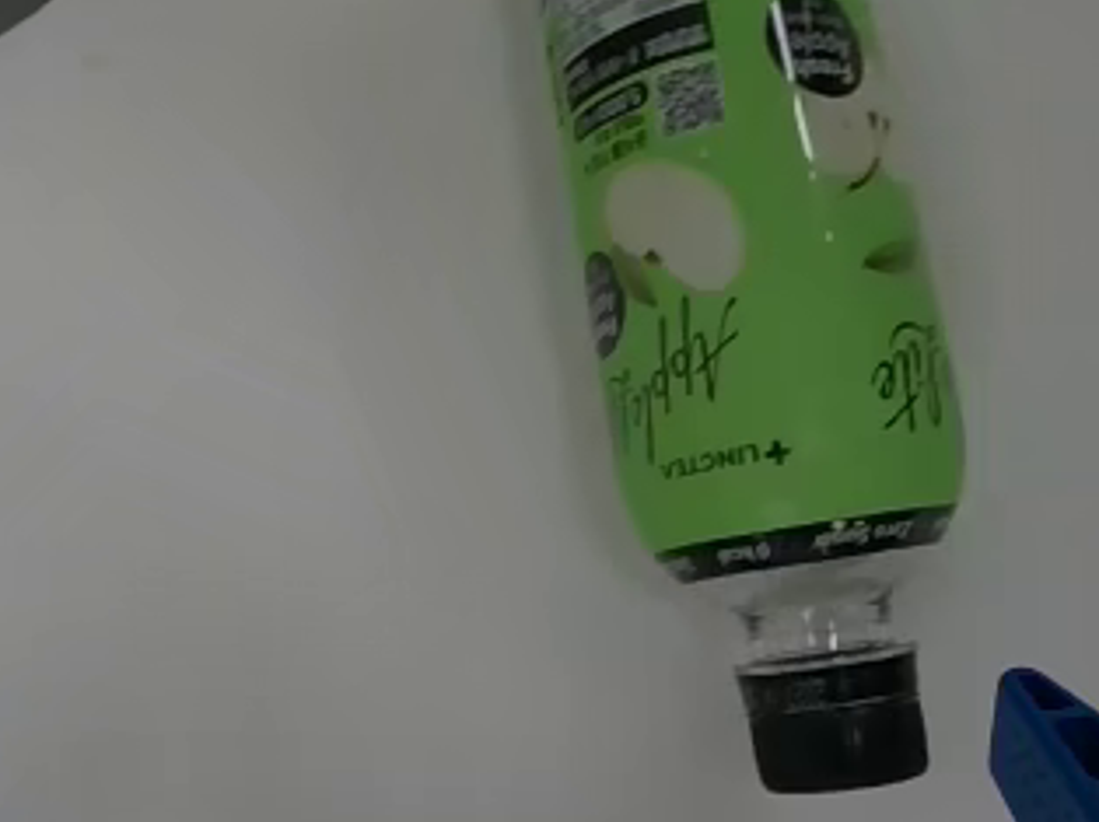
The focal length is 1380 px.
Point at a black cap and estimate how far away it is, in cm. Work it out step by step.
Location: (852, 718)
Endpoints: (752, 737), (921, 710)
Span in pixels = sqrt((921 - 752)**2 + (737 - 710)**2) = 171 px
True span ~ 2.9 cm
Distance = focal length * true span / span in pixels = 1380 * 2.9 / 171 = 23.4 cm
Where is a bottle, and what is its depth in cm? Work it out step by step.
Location: (764, 330)
Endpoints: (585, 266), (912, 203)
Span in pixels = sqrt((912 - 585)**2 + (266 - 203)**2) = 333 px
True span ~ 5.9 cm
Distance = focal length * true span / span in pixels = 1380 * 5.9 / 333 = 24.5 cm
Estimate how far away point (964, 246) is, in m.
0.280
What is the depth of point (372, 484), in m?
0.304
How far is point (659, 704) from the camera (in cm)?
28.0
